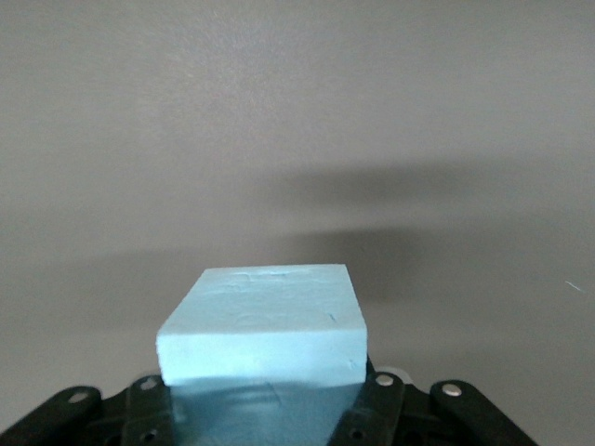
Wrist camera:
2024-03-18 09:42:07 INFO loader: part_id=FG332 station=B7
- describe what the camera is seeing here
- A light blue block sits between the black fingers of a gripper, with a plain grey surface and some soft shadows behind it.
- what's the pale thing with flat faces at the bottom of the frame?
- It's a light blue block that looks like foam.
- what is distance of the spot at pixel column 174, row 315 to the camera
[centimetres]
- around 11.9 cm
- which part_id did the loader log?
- The loader logged part_id FG332.
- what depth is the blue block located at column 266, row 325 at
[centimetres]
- around 11.0 cm
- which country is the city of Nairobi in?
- Kenya
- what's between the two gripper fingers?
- A light blue block is between the two black fingers.
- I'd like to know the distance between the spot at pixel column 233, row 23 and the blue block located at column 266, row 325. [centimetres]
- around 23.0 cm
